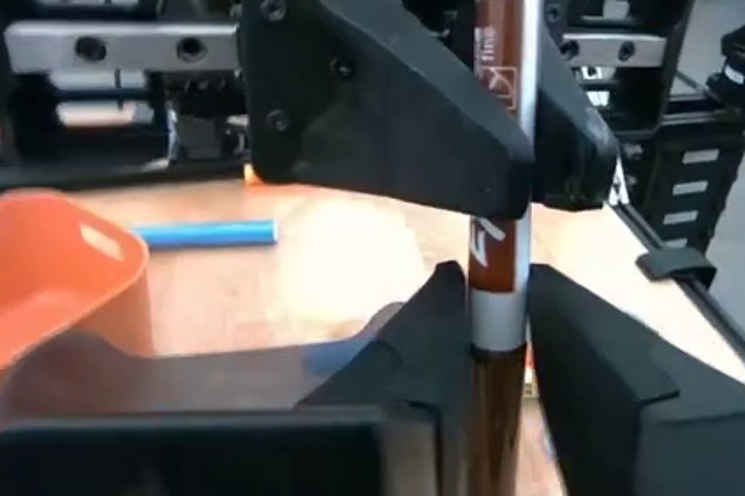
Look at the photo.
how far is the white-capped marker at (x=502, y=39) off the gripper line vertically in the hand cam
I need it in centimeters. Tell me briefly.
Offset is 4.6 cm up.
